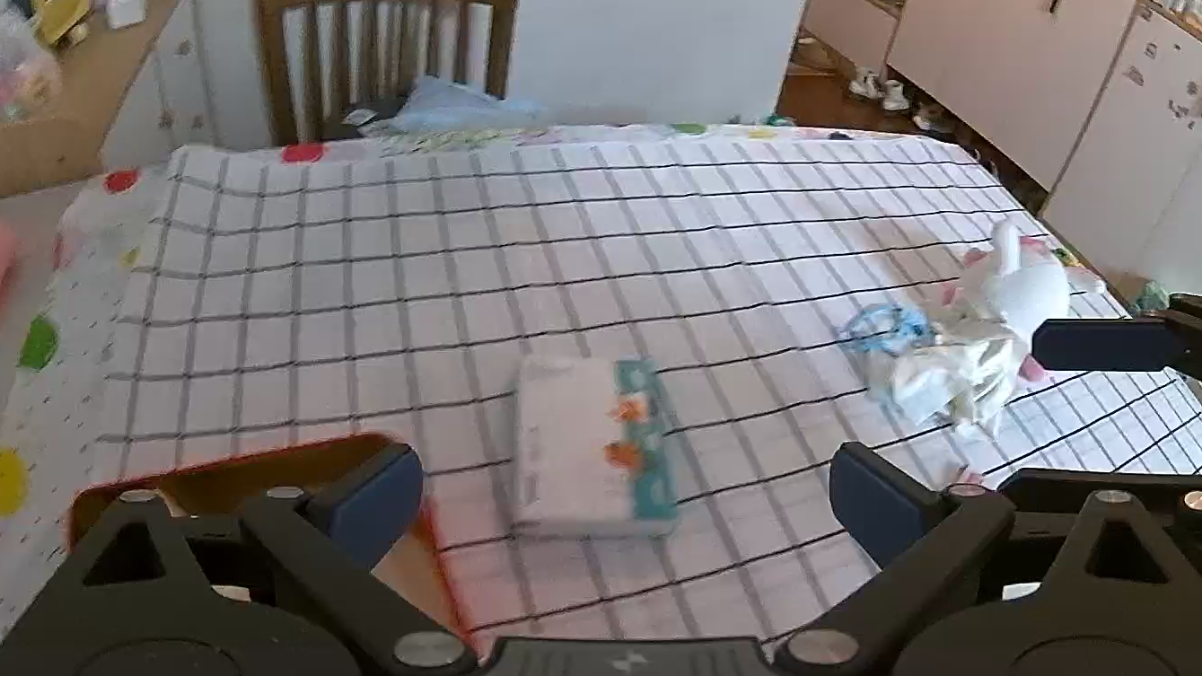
### Someone named the side of the white plush toy that the soft tissue pack is on and got it right. Which side did they name, right or left?
1: right
2: left
2

### To tow the white plush toy further from the centre of the photo, which side of it should the rope be tied to, right or left?
1: right
2: left
1

### Trimming the image upward from its lower edge, which of the white plush toy or the soft tissue pack is the first to be trimmed off?
1: the white plush toy
2: the soft tissue pack
2

